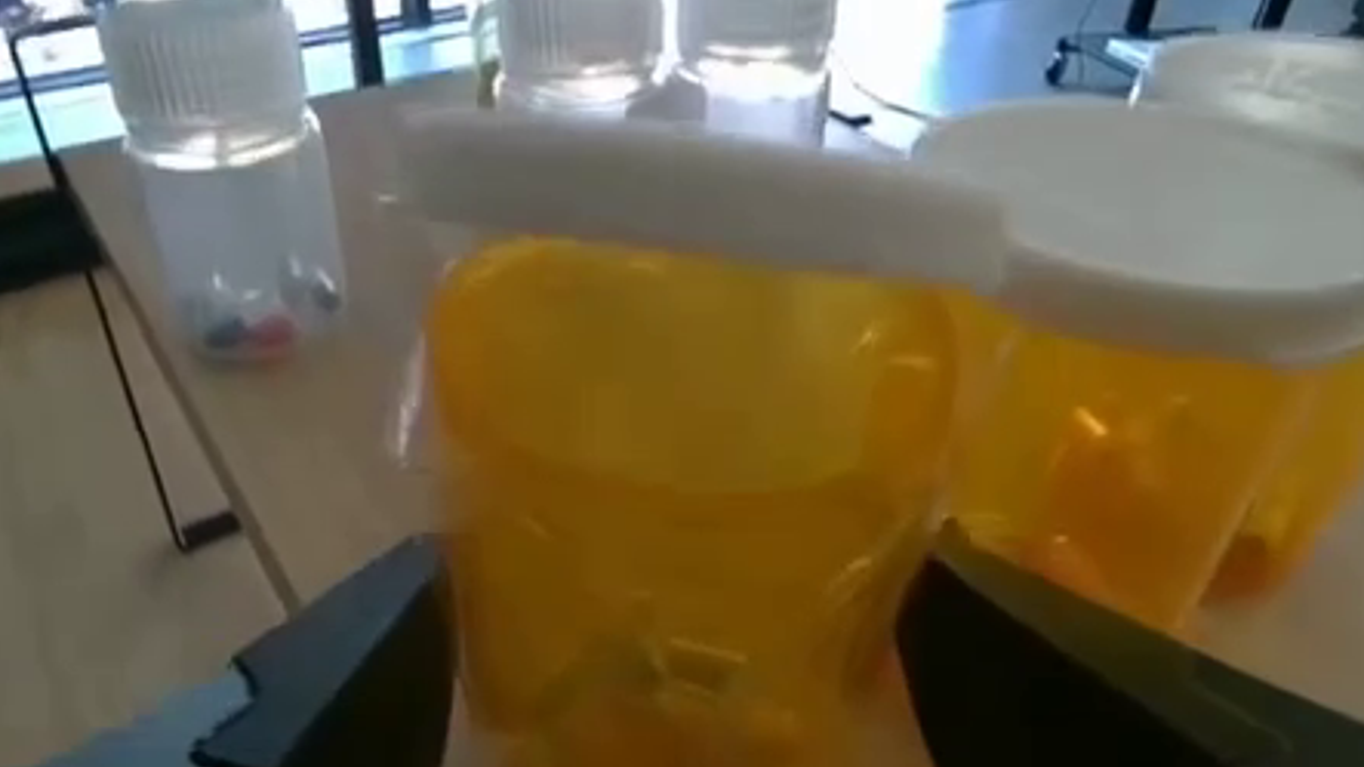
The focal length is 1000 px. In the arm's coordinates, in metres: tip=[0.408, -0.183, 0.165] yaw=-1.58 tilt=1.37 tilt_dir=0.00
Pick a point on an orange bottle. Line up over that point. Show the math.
Orange bottle: at (666, 485)
Where the gripper would land: below the image
Error right in the image ≈ -0.004 m
Error up in the image ≈ -0.013 m (measured in the arm's xy plane; from this camera angle, the point appears above the landing spot)
Image right, in the arm's axes = (cos(yaw), sin(yaw)) = (cos(-1.58), sin(-1.58)) = (-0.009, -1.000)
Image up, in the arm's axes = (-sin(yaw), cos(yaw)) = (1.000, -0.009)
Move = error right × image right + error up × image up = -0.004 × (-0.009, -1.000) + (-0.013) × (1.000, -0.009) = (-0.013, 0.004) m
Target = tip + move = (0.408, -0.183) + (-0.013, 0.004) = (0.395, -0.179) m
Distance to move = √((-0.013)² + 0.004²) = 0.014 m
Already lined up (within 0.02 m)? 0.014 < 0.02, so yes
